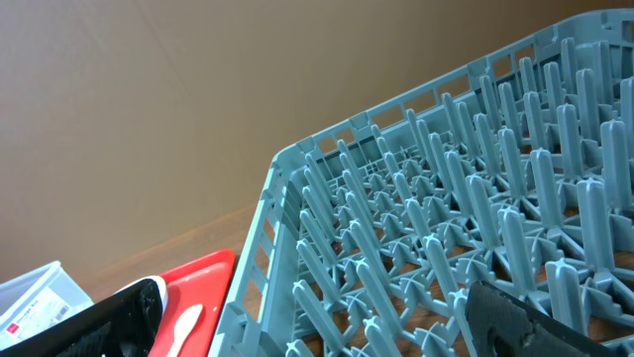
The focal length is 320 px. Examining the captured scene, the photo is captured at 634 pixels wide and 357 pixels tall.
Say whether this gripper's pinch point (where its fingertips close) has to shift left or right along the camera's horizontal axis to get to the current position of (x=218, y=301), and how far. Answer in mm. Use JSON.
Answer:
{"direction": "left", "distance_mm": 128}

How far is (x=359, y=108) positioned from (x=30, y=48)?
1.885 feet

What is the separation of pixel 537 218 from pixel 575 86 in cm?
25.2

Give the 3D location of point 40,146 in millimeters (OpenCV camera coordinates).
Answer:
(-532, -61, 619)

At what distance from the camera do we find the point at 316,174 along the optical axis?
0.496m

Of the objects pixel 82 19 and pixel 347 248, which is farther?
pixel 82 19

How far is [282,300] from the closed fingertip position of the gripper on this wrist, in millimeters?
250

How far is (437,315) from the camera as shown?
27.3 cm

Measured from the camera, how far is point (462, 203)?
334 mm

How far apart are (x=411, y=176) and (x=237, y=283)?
29.3 cm

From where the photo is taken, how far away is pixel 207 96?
0.577 metres

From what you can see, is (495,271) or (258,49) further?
(258,49)

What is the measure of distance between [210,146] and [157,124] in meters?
0.104

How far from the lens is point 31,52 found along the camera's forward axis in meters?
0.544

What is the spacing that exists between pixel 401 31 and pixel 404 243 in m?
0.365

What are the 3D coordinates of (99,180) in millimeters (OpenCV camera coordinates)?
(-438, 7, 652)

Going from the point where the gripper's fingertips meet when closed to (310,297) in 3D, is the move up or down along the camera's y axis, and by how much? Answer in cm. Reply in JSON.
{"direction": "down", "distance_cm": 6.0}

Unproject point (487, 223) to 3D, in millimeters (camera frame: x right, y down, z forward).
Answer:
(155, 41, 285)

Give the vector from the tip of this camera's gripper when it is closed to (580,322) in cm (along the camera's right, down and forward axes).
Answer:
(15.9, 5.1, 9.5)

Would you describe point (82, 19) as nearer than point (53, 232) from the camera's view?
Yes

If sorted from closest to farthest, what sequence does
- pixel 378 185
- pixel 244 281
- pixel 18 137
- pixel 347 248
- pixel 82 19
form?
pixel 244 281, pixel 347 248, pixel 378 185, pixel 82 19, pixel 18 137

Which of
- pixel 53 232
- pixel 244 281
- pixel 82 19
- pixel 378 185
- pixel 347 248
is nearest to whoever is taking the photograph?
pixel 244 281

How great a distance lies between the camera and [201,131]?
1.986ft

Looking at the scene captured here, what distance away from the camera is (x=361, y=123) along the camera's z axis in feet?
1.706

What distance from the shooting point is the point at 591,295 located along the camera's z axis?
0.225 m

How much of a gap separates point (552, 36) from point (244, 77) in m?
0.480

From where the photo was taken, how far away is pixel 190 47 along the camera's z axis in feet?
1.770
